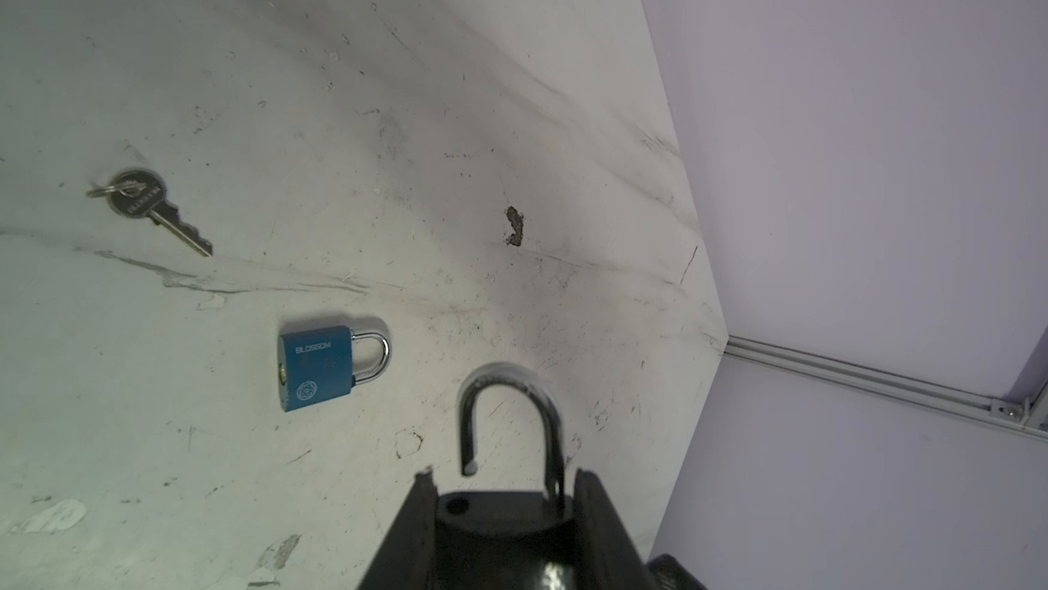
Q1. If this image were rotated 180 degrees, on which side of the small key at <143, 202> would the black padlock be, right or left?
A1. left

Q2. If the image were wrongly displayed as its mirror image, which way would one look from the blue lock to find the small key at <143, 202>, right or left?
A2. right

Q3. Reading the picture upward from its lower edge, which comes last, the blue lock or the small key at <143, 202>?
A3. the small key

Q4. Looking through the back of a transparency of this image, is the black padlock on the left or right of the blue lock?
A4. left

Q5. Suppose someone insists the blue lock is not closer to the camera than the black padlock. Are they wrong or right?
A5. right

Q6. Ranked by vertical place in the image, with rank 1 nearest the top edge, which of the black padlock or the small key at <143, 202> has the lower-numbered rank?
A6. the small key

